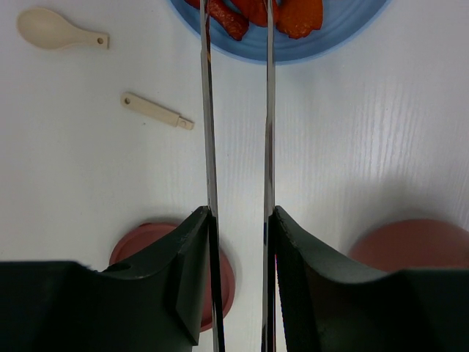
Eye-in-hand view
Q1. After a 40 centimetres push forward along its pointing axis, is the end effector still shy of the beige spoon @ 42,27?
(A) Yes (B) No
A1. B

Q2. how much do we shift the wrist sideways to center the fingers on the blue plate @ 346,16
(A) 8 centimetres to the right (B) 8 centimetres to the left
A2. A

Q3. Quick one: fingertip distance to the food @ 300,17?
(A) 17 centimetres (B) 9 centimetres
A3. A

Q4. What distance is the blue plate from the camera at?
(A) 11 centimetres (B) 92 centimetres (C) 23 centimetres (D) 46 centimetres
A4. C

